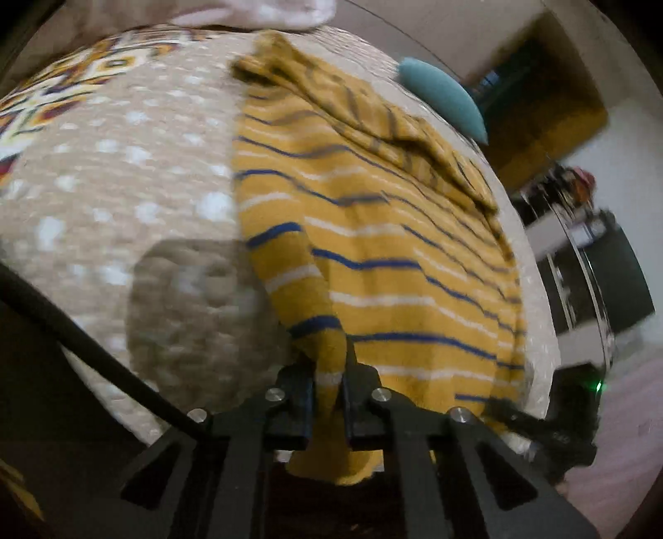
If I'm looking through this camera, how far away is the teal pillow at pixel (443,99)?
0.656 m.
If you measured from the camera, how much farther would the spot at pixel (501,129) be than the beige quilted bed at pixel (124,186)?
2.236 m.
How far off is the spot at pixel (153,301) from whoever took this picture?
0.093 m.
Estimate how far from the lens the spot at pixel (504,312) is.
0.237 m.
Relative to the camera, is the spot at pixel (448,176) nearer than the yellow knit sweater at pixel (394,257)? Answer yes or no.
No.
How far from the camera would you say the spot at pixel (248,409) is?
0.070 m.
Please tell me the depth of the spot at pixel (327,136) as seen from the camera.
0.159 m.
